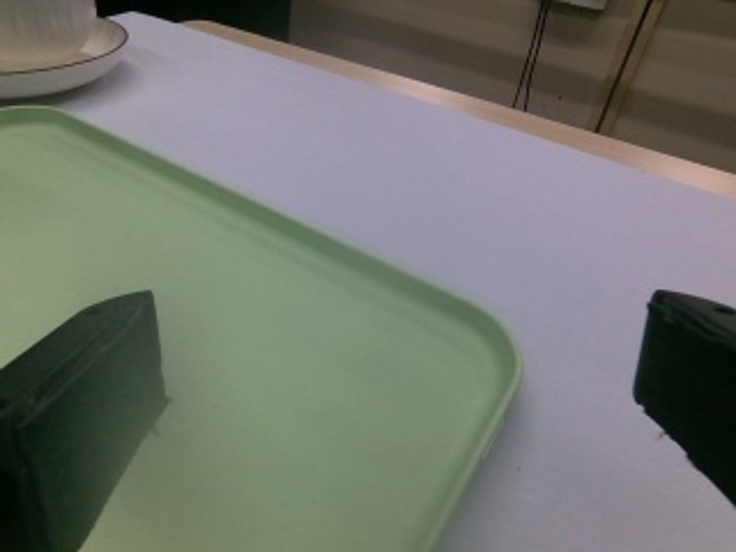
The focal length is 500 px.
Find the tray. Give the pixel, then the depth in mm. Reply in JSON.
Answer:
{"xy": [304, 346], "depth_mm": 209}

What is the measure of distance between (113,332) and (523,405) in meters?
0.170

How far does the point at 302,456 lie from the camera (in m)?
0.171

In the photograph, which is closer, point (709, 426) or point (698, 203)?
point (709, 426)

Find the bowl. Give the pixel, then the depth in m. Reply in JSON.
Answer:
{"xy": [10, 26], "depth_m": 0.346}

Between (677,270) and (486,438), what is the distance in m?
0.178

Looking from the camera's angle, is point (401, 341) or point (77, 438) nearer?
point (77, 438)

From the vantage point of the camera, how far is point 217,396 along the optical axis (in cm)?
18.6

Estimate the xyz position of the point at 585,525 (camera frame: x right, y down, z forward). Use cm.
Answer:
(7.1, 8.2, 16.4)

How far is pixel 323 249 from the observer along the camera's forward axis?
0.254 m

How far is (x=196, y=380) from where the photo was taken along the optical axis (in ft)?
0.625

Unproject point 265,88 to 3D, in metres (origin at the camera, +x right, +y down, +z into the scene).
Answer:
(-0.088, -0.162, 0.428)

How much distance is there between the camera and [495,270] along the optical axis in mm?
263

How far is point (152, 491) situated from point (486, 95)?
58.01 inches

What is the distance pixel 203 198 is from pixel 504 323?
180 millimetres

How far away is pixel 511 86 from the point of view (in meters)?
1.395

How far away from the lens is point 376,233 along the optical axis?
278 mm

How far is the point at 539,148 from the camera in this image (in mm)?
382

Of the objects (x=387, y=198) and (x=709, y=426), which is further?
(x=387, y=198)
